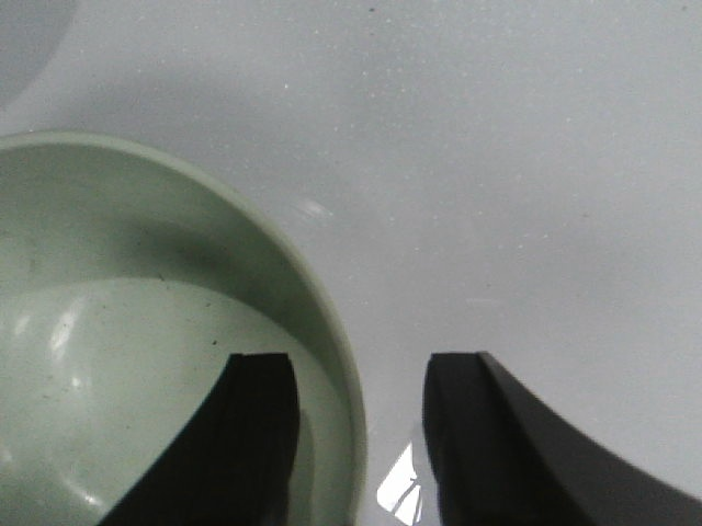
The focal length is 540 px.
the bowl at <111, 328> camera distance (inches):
7
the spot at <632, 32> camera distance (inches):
6
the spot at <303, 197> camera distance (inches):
7
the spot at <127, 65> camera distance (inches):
7
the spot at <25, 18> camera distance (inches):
7
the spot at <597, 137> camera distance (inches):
6
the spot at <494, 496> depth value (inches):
3
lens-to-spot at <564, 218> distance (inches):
7
